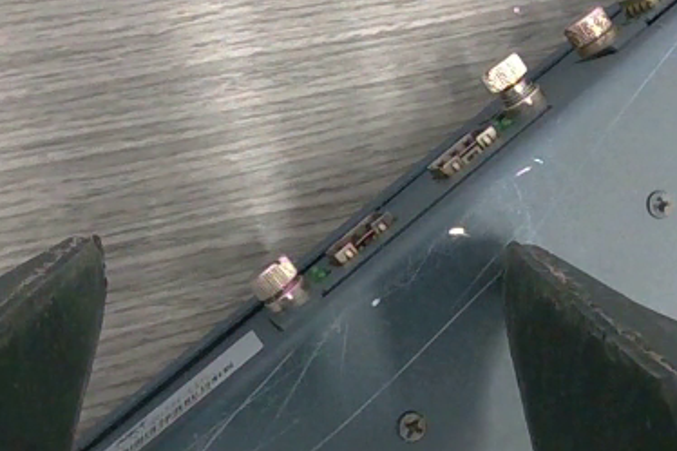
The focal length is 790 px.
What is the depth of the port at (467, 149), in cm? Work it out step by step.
Real span ≈ 1.7 cm
Endpoints: (434, 176), (495, 127)
Span in the image = sqrt((495 - 434)^2 + (176 - 127)^2) = 78 px
Distance from the camera = focal length * real span / span in the image = 790 * 1.7 / 78 = 17.2 cm
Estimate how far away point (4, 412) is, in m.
0.103
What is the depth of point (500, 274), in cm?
15.5
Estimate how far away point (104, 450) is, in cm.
15.3
